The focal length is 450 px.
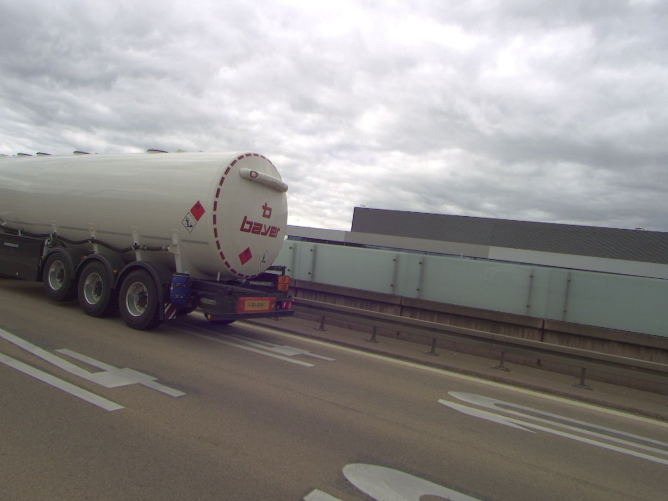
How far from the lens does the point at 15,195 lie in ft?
33.3

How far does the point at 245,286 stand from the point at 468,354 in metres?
5.06

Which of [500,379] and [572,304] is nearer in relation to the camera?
[500,379]

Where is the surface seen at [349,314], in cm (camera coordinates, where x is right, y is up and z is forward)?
(33, -138, 1009)

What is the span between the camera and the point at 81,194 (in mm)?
8861

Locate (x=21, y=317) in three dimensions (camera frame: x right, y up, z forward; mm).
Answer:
(-5377, -1105, 7340)

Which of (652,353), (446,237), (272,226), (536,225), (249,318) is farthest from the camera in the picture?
(446,237)

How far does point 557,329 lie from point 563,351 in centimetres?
127

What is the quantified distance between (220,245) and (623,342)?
7609mm

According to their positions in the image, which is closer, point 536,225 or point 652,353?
point 652,353

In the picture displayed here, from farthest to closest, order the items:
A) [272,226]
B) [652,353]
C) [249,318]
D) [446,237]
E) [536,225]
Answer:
[446,237] > [536,225] > [652,353] > [272,226] > [249,318]

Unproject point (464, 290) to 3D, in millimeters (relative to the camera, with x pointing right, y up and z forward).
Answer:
(2888, -878, 10293)

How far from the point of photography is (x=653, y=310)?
875 cm

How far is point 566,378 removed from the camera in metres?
8.85

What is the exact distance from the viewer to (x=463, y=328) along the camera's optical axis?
891cm

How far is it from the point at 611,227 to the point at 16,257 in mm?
69695

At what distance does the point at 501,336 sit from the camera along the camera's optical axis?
8.55m

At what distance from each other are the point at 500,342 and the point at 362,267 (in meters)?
3.90

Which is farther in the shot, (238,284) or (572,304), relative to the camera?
(572,304)

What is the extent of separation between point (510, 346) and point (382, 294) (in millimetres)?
3301

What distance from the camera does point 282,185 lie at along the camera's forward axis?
780 centimetres

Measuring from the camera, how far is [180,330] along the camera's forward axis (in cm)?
753

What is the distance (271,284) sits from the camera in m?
8.91
